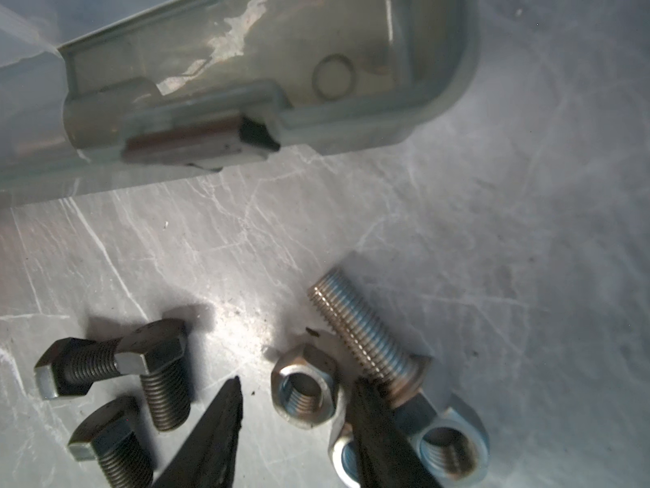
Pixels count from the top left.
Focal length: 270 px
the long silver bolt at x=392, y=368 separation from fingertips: 0.035 m
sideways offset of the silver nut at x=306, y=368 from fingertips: right by 0.005 m
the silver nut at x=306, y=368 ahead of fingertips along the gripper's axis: 0.006 m
